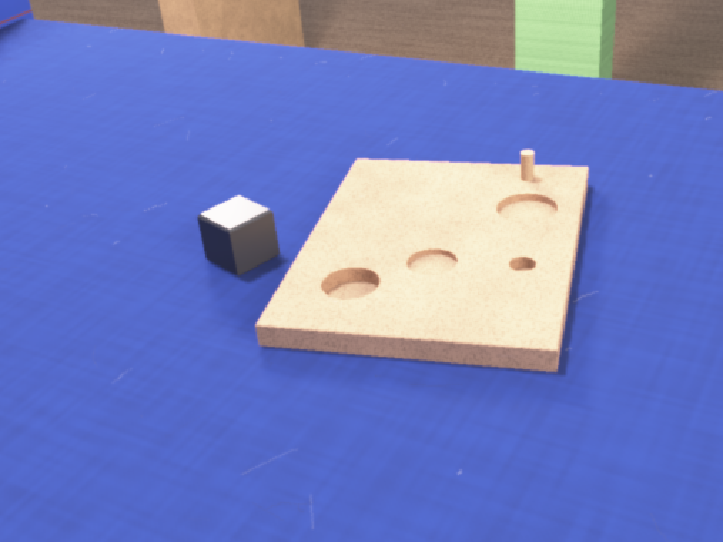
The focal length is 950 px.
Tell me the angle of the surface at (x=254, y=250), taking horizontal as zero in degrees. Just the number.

90

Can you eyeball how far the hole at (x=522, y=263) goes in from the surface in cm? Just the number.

0.6

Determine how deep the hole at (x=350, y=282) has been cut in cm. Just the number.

0.8

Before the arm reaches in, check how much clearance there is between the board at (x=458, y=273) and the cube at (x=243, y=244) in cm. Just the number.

1.7

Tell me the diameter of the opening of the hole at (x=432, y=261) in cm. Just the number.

2.5

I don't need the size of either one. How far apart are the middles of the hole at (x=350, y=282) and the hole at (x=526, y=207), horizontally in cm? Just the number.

11.0

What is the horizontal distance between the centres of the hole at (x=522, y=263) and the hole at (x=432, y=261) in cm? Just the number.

4.3

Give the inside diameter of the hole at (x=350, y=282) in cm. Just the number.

2.8

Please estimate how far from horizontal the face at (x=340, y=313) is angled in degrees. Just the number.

0

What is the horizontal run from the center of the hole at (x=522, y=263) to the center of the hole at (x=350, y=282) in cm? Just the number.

8.2

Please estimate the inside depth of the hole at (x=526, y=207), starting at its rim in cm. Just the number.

0.4

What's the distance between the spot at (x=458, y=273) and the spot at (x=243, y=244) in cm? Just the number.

11.1

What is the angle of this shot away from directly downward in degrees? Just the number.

58

